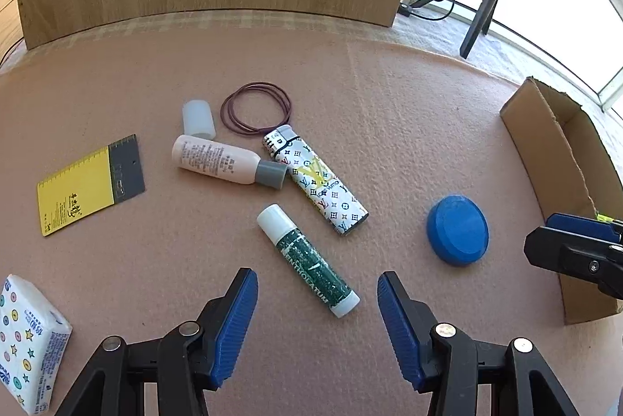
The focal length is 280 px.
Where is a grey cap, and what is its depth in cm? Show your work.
Pixel: (269, 173)
Edge pixels: (256, 169), (284, 177)
Span in pixels = √((284 − 256)² + (177 − 169)²) = 29 px
True span ≈ 1.7 cm
Depth = focal length × true span / span in pixels = 280 × 1.7 / 29 = 16.4 cm
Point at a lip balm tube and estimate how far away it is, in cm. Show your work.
Pixel: (329, 287)
Edge pixels: (263, 211), (350, 310)
Span in pixels = √((350 − 263)² + (310 − 211)²) = 132 px
True span ≈ 7.0 cm
Depth = focal length × true span / span in pixels = 280 × 7.0 / 132 = 14.8 cm
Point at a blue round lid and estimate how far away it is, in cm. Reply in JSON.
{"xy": [457, 231], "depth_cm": 16.7}
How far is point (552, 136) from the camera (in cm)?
19.2
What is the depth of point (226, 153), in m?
0.153
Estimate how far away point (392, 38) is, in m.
0.291
